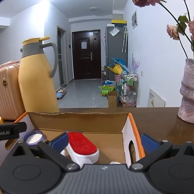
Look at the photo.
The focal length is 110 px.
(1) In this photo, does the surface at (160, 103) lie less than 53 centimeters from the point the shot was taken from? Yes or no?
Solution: no
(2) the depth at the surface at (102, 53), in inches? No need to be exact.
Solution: 169
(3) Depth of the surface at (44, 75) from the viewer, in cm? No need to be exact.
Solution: 35
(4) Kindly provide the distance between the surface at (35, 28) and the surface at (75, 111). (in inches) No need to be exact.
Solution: 113
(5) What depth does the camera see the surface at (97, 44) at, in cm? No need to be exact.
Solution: 420
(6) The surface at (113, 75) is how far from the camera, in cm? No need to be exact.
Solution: 287
